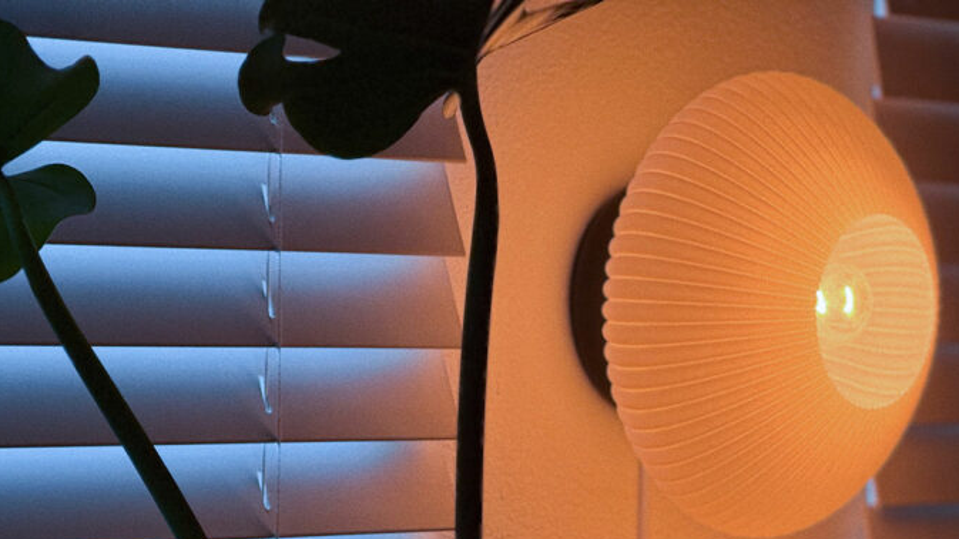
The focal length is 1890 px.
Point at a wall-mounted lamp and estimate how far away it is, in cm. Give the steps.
Position in the image: (765, 304)
Opposite edges: (753, 535), (778, 73)
Apparent span = √((778 − 753)² + (535 − 73)²) = 463 px
Actual span ≈ 30.0 cm
Distance = focal length × actual span ÷ apparent span = 1890 × 30.0 ÷ 463 = 122.5 cm
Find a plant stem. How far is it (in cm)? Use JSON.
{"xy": [154, 478], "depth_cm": 91.5}
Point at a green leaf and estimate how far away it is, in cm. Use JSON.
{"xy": [34, 206], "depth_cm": 106.7}
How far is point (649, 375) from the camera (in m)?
1.221
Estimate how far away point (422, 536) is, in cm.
134.4
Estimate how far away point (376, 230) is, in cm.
129.1
